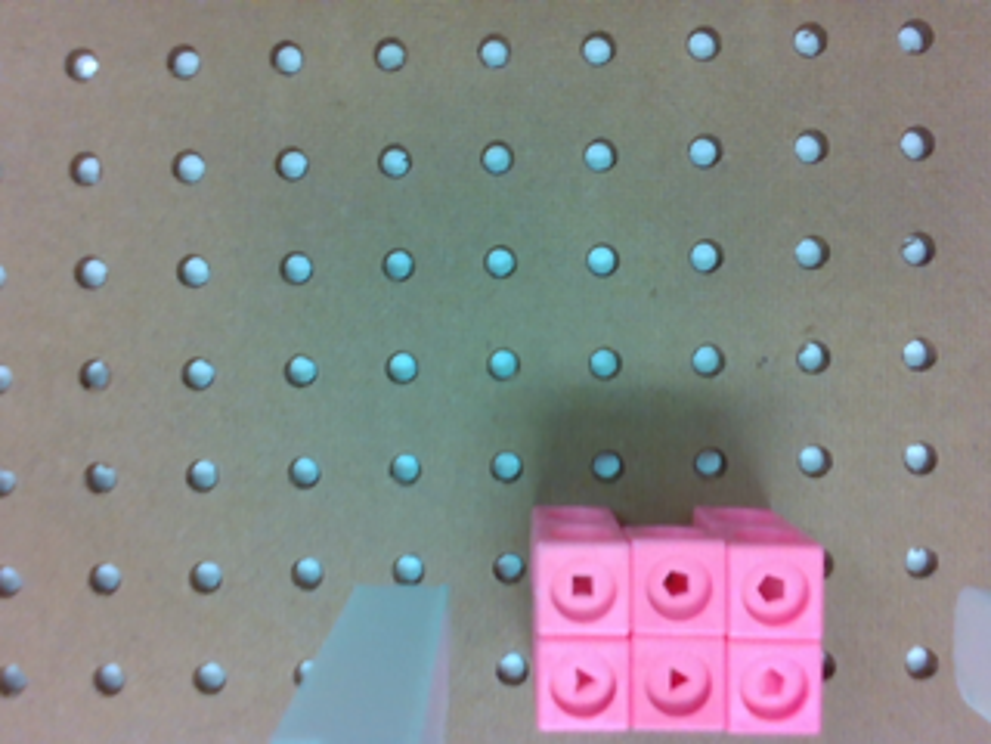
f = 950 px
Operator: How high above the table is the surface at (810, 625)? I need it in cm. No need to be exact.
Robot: 4 cm
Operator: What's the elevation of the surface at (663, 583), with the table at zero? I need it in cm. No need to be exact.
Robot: 3 cm
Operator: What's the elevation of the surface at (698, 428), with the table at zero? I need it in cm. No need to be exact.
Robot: 0 cm
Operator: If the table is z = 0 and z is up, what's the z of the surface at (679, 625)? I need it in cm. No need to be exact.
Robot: 4 cm
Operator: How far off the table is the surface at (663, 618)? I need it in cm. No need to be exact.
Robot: 4 cm
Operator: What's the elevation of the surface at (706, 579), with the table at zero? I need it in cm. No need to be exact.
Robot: 4 cm
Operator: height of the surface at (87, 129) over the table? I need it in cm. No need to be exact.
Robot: 0 cm
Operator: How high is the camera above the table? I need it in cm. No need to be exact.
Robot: 23 cm
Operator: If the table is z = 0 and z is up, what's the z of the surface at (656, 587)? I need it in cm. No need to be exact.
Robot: 4 cm
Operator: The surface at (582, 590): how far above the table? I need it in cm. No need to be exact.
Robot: 4 cm
